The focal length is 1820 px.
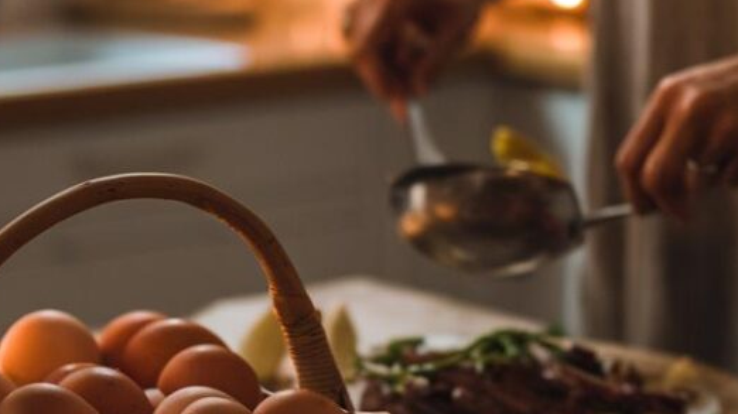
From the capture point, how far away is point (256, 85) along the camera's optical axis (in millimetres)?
2790

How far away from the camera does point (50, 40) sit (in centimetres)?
322

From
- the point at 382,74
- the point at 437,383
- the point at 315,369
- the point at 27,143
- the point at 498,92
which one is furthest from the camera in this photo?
the point at 498,92

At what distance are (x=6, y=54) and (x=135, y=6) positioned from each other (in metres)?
0.27

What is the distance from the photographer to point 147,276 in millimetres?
2732

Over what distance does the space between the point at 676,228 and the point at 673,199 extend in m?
0.40

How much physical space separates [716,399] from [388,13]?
51cm

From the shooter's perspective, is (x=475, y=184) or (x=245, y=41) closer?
(x=475, y=184)

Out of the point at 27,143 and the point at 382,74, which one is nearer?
the point at 382,74

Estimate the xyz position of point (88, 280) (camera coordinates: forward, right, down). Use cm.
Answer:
(267, -41, 11)

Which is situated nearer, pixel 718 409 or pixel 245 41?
pixel 718 409

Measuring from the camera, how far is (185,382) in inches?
42.1

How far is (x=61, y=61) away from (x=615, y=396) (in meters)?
2.03

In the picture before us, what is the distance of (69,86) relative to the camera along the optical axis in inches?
102

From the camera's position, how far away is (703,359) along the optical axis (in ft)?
5.75

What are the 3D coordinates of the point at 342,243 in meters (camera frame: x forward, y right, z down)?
(2.98, -0.04, 0.06)

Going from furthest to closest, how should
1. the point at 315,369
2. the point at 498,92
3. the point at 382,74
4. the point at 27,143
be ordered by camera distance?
the point at 498,92 → the point at 27,143 → the point at 382,74 → the point at 315,369

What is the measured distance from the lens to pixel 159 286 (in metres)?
2.75

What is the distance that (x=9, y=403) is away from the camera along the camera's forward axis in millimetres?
990

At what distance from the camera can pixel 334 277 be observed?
2.97 meters

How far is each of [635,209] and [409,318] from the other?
364 mm

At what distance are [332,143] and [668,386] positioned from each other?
5.09ft

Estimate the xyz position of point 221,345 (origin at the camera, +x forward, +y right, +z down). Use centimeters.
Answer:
(112, -9, 9)
